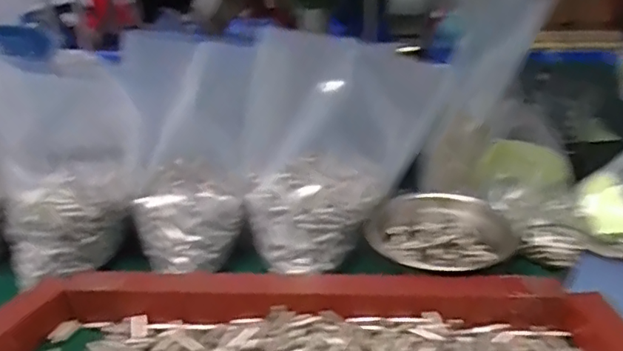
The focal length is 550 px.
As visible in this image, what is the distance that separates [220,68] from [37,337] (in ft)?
0.916

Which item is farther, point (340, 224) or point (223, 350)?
point (340, 224)

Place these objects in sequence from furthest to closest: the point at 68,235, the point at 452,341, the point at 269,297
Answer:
the point at 68,235 > the point at 269,297 > the point at 452,341

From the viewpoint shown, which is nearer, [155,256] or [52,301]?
[52,301]

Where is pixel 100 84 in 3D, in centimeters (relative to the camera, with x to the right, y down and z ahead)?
(-19.2, -8.3, 49.9)

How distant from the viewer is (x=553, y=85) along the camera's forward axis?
2.002 feet

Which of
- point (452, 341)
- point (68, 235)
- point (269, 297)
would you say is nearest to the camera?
point (452, 341)

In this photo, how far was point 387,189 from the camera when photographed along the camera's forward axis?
0.523m

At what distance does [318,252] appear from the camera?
0.485 m

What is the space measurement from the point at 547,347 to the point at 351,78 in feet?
0.851

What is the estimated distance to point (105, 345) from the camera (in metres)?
0.434

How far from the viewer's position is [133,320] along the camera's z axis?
0.454m

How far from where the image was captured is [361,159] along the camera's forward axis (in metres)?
0.501

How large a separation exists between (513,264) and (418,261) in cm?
10.8

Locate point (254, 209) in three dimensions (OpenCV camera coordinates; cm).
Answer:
(-5.2, 3.1, 49.8)

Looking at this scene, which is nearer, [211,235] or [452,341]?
[452,341]

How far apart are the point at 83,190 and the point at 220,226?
5.65 inches

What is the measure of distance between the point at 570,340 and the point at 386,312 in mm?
137

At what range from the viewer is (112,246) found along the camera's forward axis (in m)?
0.531

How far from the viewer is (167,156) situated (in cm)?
53.9

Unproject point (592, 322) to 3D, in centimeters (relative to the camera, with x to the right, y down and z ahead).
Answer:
(21.3, 11.2, 41.4)

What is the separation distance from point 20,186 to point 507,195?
0.482 metres

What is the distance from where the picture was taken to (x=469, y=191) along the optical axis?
55.6 cm
